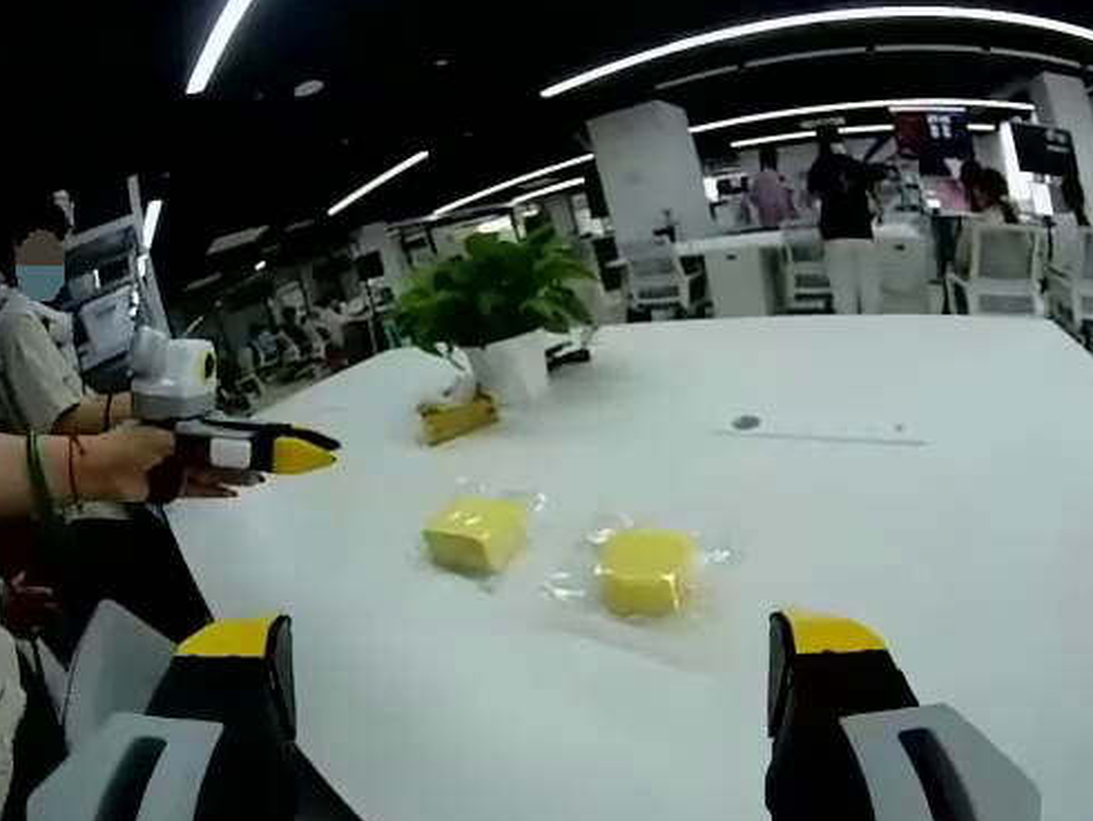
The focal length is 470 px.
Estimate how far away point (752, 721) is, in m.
0.222
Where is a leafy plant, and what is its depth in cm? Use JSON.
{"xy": [505, 288], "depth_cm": 79.9}
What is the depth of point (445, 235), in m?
5.398
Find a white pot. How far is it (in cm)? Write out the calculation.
Pixel: (509, 366)
Opposite edges: (481, 381), (545, 363)
Size in pixels = sqrt((545 - 481)**2 + (381 - 363)**2) = 66 px
Physical size ~ 12.6 cm
Distance = focal length * physical size / size in pixels = 470 * 12.6 / 66 = 89.7 cm
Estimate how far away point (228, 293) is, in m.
4.914
